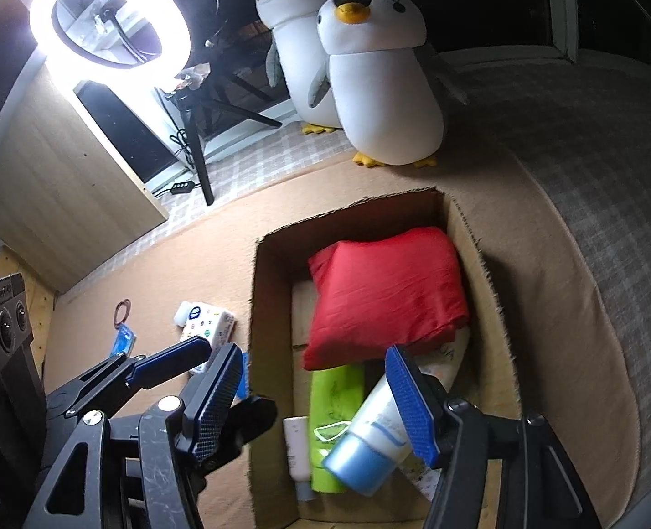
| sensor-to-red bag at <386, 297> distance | 188 mm |
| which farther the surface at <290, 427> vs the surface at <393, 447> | The surface at <290, 427> |
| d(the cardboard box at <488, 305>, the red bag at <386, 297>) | 71 mm |
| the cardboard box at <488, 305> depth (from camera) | 160 mm |
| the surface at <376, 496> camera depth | 161 mm |
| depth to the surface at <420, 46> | 191 mm |
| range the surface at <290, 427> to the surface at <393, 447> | 86 mm |
